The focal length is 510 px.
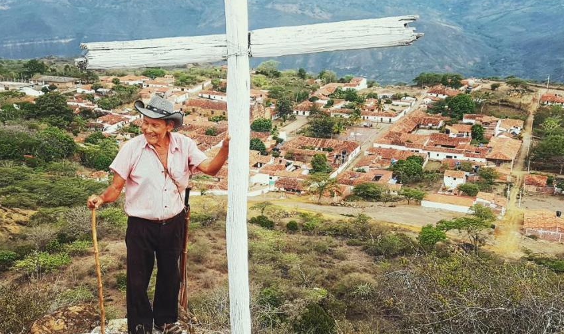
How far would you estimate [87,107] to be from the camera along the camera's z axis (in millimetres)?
36242

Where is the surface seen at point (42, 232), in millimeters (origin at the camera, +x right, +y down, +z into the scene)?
(-6138, 1680, 12891)

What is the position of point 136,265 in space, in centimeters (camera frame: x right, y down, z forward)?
(-95, 64, 330)

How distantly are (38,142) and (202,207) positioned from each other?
10527 mm

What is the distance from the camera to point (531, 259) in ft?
56.0

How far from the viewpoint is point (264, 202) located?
22868 millimetres

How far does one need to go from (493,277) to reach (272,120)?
37618mm

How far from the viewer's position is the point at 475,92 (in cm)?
4799

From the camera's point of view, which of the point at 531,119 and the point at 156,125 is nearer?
the point at 156,125

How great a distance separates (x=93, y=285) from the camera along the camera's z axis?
388 inches

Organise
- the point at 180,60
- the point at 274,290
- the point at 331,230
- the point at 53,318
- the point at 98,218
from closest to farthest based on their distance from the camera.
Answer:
the point at 180,60, the point at 53,318, the point at 274,290, the point at 98,218, the point at 331,230

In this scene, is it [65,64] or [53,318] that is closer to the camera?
[53,318]

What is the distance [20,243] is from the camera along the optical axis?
41.5 feet

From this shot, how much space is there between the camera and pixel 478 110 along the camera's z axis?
43277 millimetres

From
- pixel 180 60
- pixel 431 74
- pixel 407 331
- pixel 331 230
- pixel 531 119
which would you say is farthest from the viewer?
pixel 431 74

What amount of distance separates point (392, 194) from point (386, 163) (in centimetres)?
560

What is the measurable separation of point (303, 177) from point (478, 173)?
9.76 m

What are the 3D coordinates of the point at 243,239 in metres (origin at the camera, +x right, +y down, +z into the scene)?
(-0.23, 0.43, 3.06)

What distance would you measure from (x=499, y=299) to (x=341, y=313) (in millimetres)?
5377

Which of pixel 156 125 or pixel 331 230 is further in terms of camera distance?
pixel 331 230

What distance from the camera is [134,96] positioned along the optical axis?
4262cm

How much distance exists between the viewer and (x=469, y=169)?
29.9 metres

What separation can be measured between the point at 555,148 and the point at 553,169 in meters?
1.33
